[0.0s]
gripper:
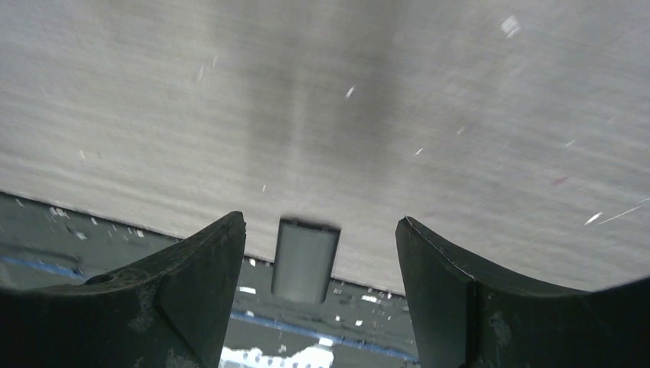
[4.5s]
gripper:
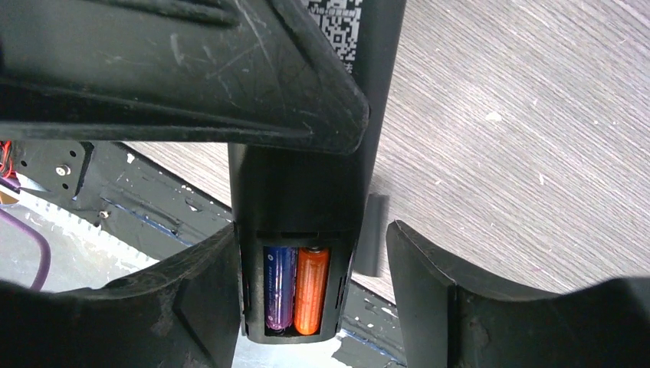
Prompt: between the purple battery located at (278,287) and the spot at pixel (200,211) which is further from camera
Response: The spot at pixel (200,211).

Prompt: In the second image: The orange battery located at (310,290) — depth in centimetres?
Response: That's 10.7 cm.

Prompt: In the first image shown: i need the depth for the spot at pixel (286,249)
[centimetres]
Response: Estimated at 22.0 cm.

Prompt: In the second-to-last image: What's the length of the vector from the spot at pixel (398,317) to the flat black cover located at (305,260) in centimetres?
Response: Estimated: 8.7 cm.

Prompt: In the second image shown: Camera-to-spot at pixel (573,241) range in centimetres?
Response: Maybe 27.2 cm.

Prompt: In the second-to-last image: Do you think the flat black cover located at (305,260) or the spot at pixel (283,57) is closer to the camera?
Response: The spot at pixel (283,57).

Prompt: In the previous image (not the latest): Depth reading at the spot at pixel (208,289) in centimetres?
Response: Depth: 10.3 cm.

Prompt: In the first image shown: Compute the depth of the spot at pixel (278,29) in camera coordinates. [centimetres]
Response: 15.7 cm or so.

